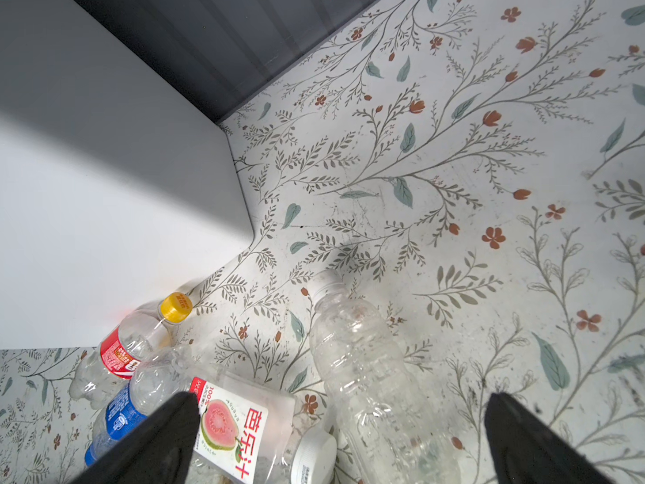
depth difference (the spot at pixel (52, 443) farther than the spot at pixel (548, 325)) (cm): 24.7
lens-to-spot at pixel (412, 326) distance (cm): 24.5
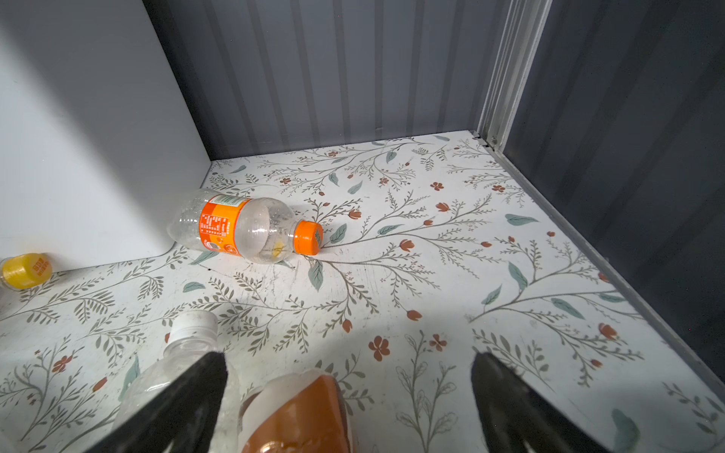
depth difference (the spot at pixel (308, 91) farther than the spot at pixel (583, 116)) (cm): 11.5
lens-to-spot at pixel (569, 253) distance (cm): 24.6
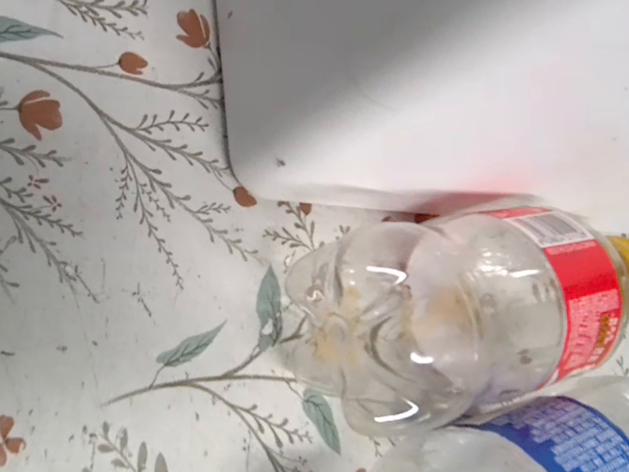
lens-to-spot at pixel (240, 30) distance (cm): 22.9
